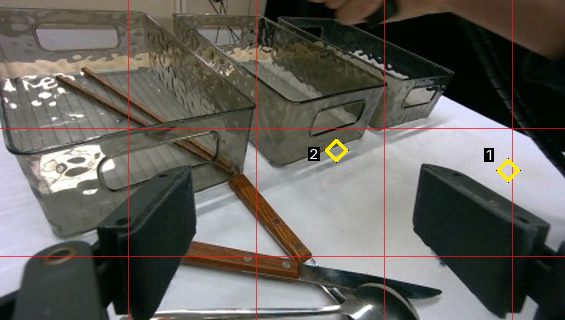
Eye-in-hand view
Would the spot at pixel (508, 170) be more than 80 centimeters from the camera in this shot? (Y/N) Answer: N
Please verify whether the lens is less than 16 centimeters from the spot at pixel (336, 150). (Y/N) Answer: N
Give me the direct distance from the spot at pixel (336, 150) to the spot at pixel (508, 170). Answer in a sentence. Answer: In the real scene, the spot at pixel (336, 150) and the spot at pixel (508, 170) are separated by 24.9 centimeters, point to point.
